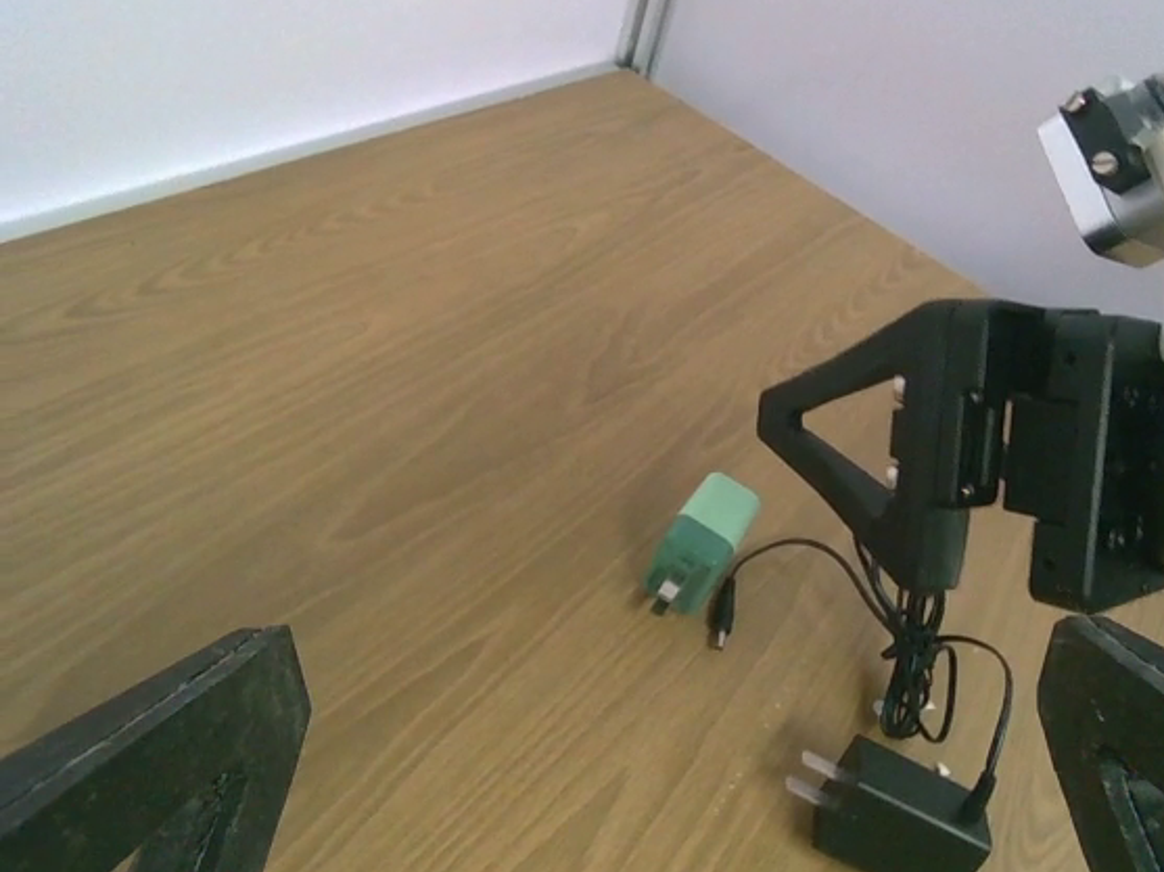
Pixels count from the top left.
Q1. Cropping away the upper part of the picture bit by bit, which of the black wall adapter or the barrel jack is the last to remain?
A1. The black wall adapter.

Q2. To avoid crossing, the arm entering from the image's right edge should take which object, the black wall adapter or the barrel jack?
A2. The black wall adapter.

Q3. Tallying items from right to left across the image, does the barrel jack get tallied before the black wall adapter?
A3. No.

